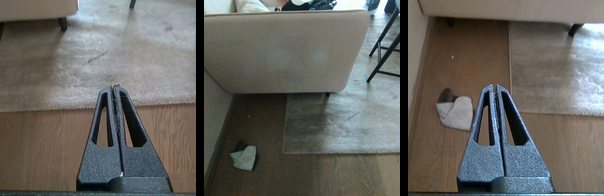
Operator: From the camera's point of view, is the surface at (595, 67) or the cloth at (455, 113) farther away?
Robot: surface at (595, 67)
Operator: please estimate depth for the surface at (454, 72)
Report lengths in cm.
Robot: 82.5
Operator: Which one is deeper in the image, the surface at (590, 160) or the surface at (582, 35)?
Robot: surface at (582, 35)
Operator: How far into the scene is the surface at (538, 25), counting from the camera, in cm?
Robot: 101.6
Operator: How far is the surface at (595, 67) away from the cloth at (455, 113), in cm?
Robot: 72.4
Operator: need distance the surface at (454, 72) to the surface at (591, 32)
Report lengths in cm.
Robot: 78.1
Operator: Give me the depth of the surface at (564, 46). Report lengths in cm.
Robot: 98.4
